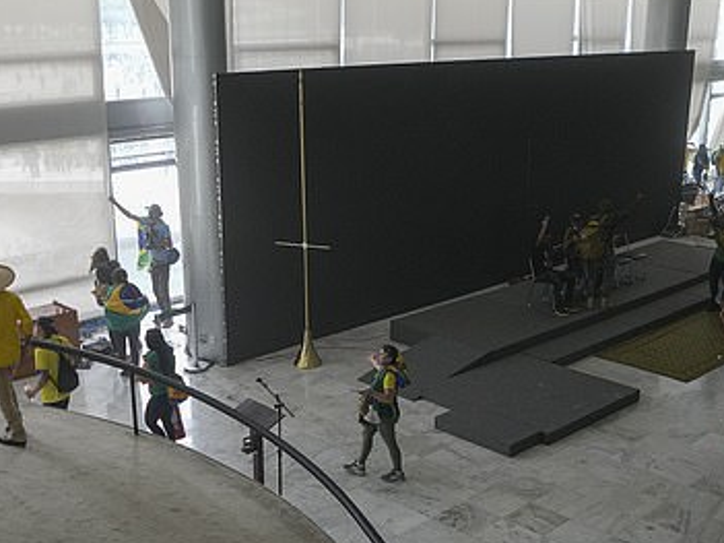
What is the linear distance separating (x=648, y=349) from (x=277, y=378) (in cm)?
498

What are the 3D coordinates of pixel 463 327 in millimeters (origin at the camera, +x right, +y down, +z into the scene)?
(1340, 759, 13512)

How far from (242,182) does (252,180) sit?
0.15 m

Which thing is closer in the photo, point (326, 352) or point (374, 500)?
point (374, 500)

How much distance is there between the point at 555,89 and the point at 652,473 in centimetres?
797

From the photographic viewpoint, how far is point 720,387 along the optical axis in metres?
12.0

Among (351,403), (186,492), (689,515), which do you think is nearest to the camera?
(186,492)

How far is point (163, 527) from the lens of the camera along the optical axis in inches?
232

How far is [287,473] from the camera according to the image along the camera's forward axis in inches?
382

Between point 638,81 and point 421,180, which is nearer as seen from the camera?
point 421,180

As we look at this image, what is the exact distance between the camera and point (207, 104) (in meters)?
12.5

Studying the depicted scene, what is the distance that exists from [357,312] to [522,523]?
18.7 ft

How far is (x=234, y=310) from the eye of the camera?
12650 mm

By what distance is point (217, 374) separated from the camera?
12560 mm

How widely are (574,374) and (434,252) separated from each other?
3.39 m

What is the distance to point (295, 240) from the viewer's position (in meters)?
13.1

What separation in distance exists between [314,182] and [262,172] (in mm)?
784

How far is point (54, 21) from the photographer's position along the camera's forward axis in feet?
42.9

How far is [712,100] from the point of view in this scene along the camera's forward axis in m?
26.8

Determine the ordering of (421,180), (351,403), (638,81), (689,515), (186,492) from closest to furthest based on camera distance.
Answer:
(186,492)
(689,515)
(351,403)
(421,180)
(638,81)

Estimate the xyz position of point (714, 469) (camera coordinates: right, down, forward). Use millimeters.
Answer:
(3438, 1925, 9668)

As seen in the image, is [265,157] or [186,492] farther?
[265,157]

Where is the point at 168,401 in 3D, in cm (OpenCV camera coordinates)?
(-178, 123, 963)
